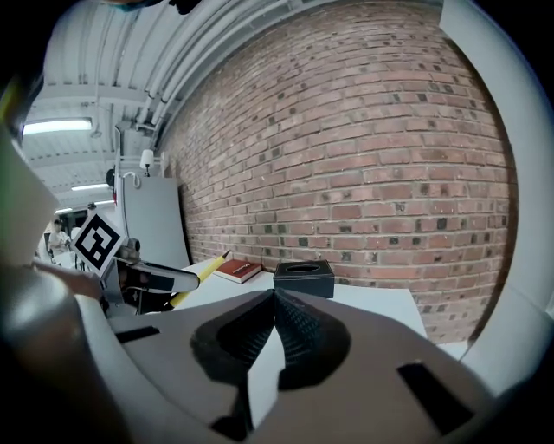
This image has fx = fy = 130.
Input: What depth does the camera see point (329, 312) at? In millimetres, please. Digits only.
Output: 67
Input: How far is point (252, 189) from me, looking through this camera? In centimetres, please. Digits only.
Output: 64
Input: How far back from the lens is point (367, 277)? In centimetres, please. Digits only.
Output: 42
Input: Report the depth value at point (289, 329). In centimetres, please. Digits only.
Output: 8
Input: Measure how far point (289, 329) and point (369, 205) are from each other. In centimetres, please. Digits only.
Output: 46
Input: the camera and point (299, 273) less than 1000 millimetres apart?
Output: Yes
